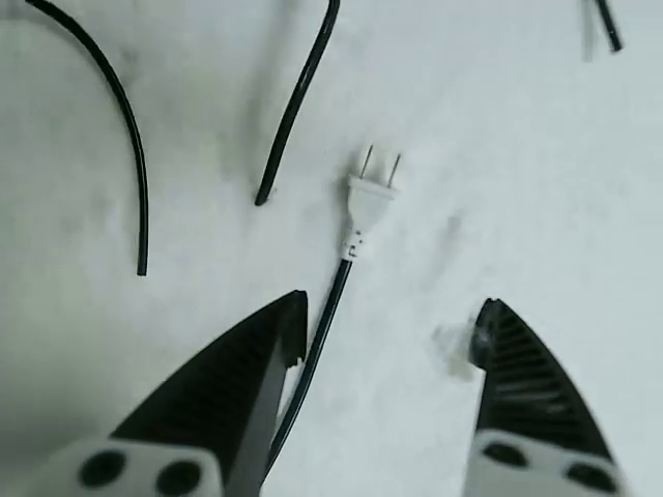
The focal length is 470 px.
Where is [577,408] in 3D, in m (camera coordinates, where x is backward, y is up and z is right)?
(-0.089, -0.030, 0.045)

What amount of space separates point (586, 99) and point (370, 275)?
0.442ft

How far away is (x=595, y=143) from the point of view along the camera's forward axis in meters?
0.228

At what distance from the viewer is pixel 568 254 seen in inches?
9.14

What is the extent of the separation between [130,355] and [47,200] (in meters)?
0.079

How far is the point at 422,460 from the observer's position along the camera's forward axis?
23.7 cm

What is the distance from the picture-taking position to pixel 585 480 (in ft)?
0.237

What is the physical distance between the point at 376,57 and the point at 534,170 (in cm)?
9.3

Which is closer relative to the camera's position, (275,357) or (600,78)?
(275,357)

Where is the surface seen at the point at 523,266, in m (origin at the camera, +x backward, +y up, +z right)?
(-0.231, -0.009, 0.090)

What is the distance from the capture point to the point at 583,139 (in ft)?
0.747

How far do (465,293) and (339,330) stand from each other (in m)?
0.065

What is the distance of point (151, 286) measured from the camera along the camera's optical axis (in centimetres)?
21.7

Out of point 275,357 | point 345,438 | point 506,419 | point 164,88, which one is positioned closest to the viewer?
point 506,419

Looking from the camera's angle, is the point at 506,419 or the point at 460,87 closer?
the point at 506,419

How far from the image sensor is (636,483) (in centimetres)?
24.7

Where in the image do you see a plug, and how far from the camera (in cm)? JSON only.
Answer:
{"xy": [372, 200], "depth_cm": 21.8}

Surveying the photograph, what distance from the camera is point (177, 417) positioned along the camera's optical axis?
0.087m
